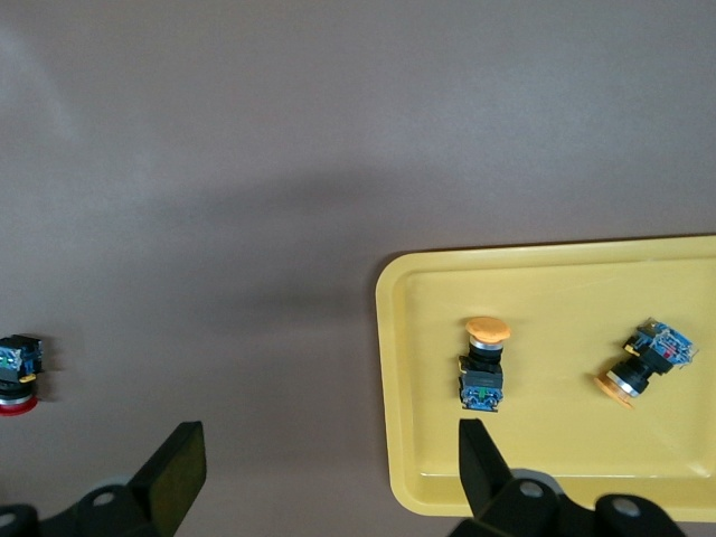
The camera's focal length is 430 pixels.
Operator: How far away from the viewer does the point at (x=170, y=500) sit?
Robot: Approx. 12.2 cm.
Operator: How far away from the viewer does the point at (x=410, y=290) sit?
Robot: Approx. 40.0 cm.
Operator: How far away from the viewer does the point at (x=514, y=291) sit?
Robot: Approx. 38.9 cm.
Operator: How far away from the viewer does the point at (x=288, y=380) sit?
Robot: Approx. 43.8 cm.
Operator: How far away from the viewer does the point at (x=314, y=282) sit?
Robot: Approx. 41.0 cm.
